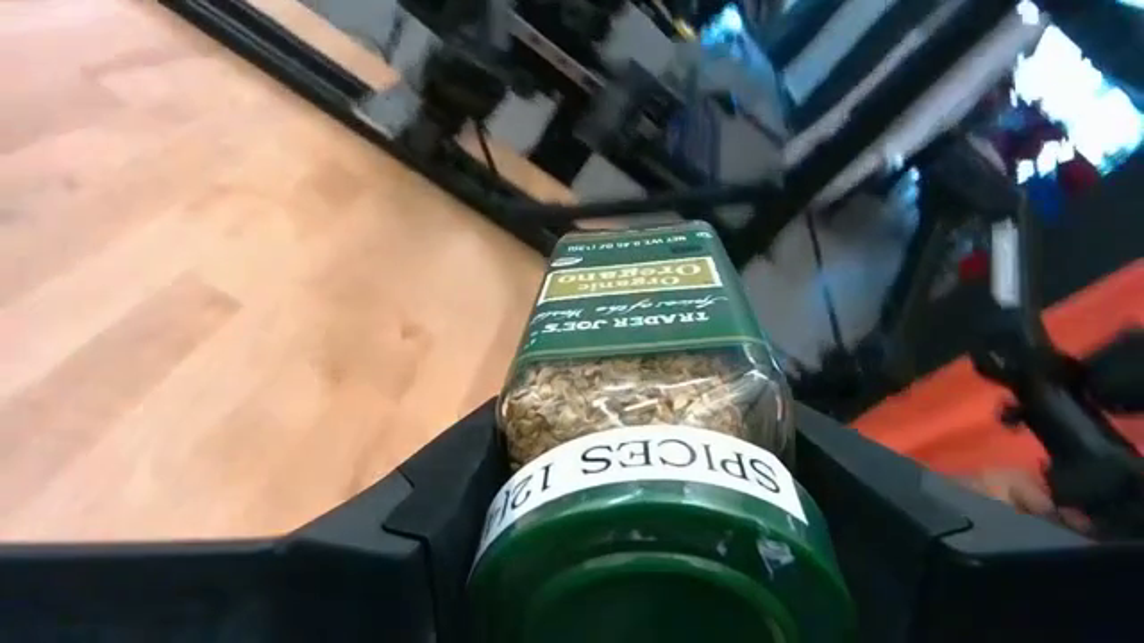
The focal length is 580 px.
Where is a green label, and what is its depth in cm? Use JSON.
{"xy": [640, 292], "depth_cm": 11.2}
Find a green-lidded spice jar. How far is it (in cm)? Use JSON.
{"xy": [656, 538], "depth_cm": 6.3}
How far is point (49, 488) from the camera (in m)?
0.312
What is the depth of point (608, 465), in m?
0.067
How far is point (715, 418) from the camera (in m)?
0.078
